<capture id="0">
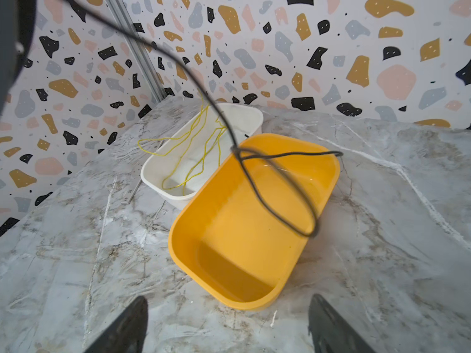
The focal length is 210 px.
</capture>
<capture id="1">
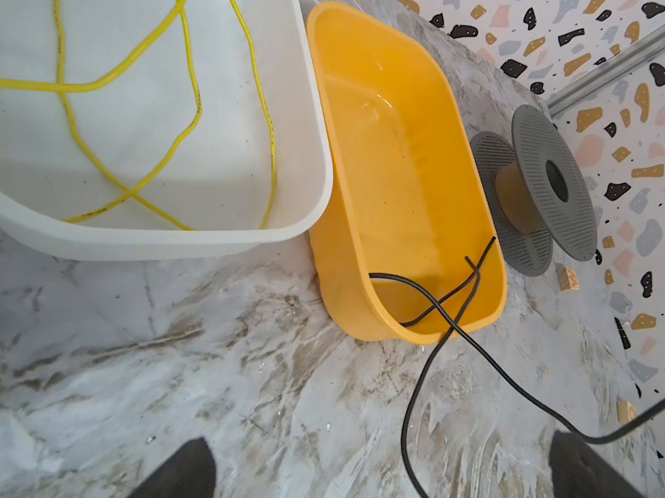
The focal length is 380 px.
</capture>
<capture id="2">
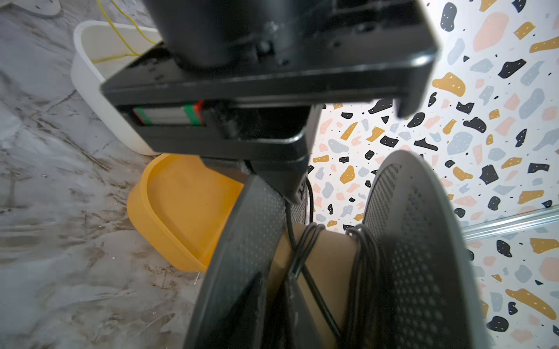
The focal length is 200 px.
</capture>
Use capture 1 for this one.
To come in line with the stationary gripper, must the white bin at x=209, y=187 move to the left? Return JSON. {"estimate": false}
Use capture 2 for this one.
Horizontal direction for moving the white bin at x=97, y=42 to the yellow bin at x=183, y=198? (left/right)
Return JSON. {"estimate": "right"}
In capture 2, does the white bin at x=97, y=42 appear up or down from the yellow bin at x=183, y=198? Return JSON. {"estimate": "up"}
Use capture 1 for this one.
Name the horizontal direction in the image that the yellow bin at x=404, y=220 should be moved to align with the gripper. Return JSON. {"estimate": "left"}
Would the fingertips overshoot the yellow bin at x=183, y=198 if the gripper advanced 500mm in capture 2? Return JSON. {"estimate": true}
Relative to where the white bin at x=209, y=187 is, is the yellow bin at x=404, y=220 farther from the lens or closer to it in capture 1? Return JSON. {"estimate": "farther"}
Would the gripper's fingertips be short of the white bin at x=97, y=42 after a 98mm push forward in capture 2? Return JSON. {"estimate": true}
